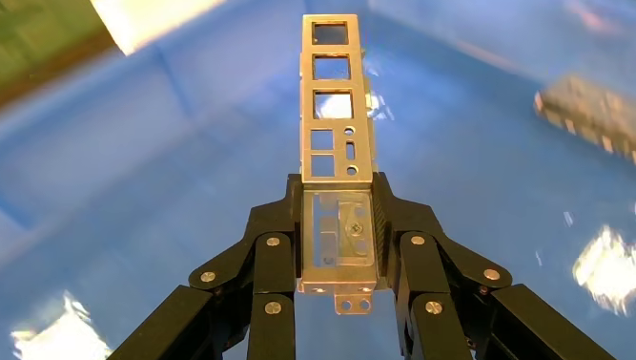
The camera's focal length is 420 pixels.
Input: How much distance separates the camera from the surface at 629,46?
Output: 262 mm
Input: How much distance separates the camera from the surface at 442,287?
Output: 101 mm
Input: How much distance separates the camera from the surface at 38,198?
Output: 263 mm
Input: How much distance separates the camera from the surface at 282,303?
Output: 96 mm
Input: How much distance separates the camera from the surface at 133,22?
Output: 391 mm
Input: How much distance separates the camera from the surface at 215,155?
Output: 290 mm
